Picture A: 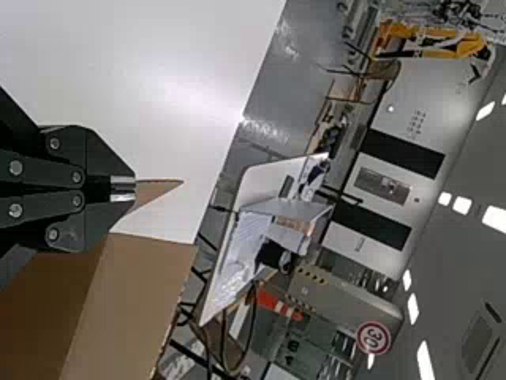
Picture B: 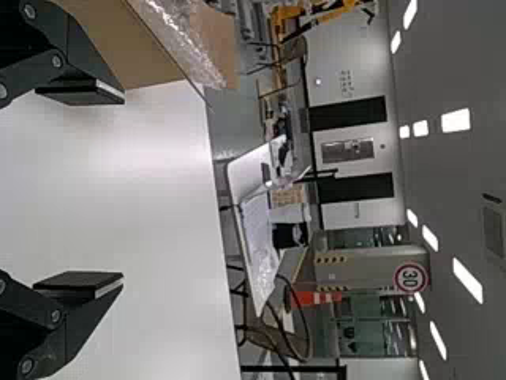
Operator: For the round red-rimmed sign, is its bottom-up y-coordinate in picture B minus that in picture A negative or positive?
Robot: positive
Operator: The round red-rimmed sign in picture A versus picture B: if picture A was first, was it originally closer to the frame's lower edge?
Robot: yes
